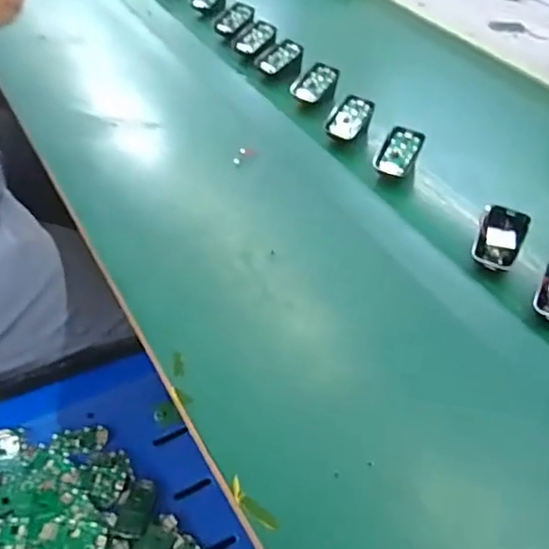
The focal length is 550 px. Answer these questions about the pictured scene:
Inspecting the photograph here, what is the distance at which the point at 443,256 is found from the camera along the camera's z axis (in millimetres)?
580

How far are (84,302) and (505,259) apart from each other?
0.47m

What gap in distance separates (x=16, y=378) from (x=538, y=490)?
0.56m

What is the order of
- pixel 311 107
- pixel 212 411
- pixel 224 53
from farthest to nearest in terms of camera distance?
pixel 224 53 > pixel 311 107 > pixel 212 411

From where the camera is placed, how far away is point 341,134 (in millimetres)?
695

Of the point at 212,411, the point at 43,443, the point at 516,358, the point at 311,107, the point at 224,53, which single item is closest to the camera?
the point at 516,358

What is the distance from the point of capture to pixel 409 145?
650mm

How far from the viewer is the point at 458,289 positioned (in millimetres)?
550

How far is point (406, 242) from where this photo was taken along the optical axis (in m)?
0.60

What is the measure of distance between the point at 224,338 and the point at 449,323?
24.4 centimetres

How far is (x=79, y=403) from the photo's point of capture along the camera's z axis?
688mm

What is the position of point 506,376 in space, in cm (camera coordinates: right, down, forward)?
(21.5, 9.5, 48.7)

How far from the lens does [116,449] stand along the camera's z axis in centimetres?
66.5

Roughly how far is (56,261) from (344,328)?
1.083 feet

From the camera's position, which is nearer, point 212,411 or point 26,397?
point 212,411

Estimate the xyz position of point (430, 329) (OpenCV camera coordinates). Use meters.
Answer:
(0.160, 0.056, 0.548)

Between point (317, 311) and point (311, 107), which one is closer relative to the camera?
point (317, 311)

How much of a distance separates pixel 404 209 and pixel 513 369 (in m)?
0.23

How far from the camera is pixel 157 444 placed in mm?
667

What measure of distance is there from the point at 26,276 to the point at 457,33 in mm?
834

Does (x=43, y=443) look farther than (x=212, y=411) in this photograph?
Yes

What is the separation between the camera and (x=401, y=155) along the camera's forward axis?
2.101 ft

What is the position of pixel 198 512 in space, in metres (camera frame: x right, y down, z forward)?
(-0.083, 0.264, 0.614)
